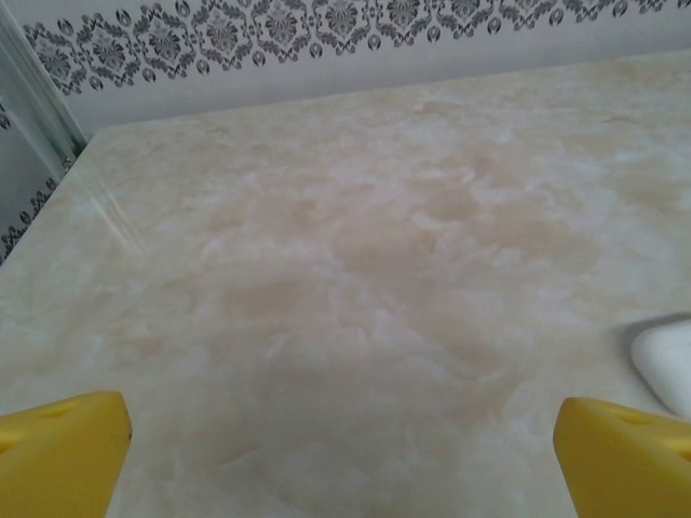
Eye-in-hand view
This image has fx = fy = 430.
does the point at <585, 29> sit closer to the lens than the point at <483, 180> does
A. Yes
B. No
B. No
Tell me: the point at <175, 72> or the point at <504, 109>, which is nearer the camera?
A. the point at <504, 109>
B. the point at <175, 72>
A. the point at <504, 109>
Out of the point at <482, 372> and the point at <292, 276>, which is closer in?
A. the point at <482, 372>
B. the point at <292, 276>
A. the point at <482, 372>
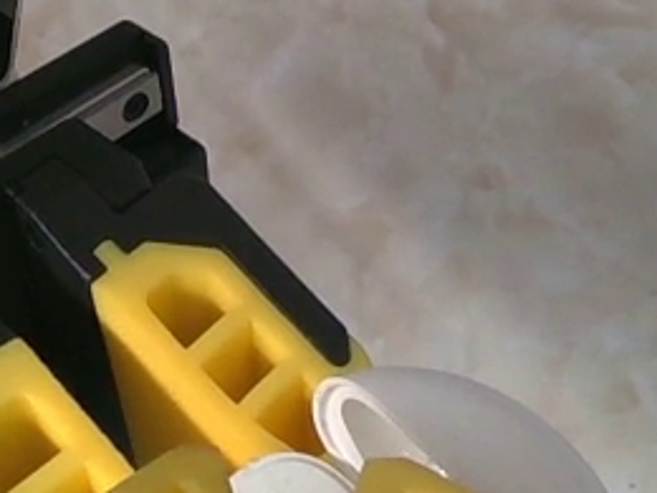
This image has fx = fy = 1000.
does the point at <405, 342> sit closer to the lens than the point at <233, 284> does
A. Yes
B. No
B. No
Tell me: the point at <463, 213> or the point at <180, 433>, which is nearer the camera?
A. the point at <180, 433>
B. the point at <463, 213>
A. the point at <180, 433>
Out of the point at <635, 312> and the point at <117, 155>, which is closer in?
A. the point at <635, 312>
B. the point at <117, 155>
B. the point at <117, 155>
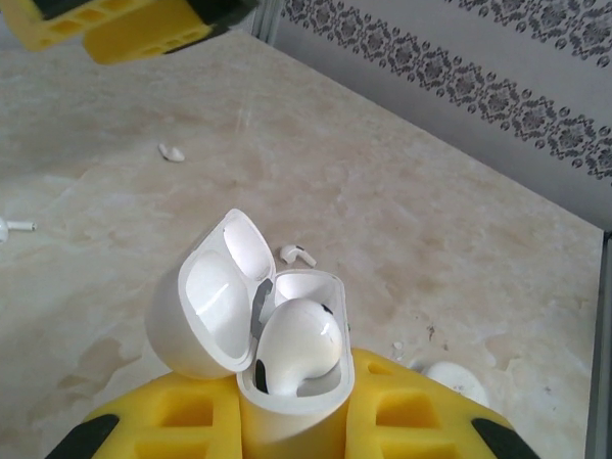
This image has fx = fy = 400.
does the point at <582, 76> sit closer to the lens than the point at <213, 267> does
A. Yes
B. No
B. No
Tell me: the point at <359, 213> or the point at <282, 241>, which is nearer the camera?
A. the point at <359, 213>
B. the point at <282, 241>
B. the point at <282, 241>
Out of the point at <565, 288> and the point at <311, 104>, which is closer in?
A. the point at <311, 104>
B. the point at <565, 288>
B. the point at <565, 288>
